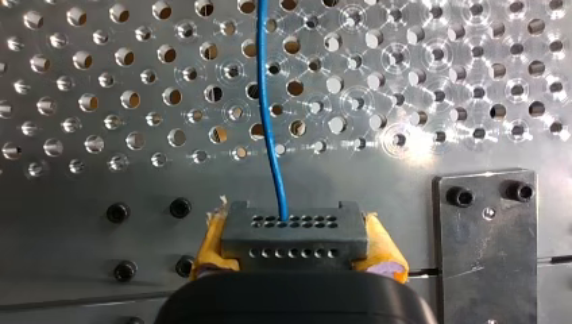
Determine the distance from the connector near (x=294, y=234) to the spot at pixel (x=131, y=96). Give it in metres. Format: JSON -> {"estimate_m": 0.127}
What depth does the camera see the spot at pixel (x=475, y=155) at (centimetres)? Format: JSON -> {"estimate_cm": 20.7}
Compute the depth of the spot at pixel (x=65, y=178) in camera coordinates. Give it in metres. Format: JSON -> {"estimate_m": 0.201}
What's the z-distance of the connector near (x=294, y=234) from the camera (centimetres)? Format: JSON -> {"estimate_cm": 11.2}
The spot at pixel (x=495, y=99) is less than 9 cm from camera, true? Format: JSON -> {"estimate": false}
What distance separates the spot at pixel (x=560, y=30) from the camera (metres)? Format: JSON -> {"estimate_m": 0.201}
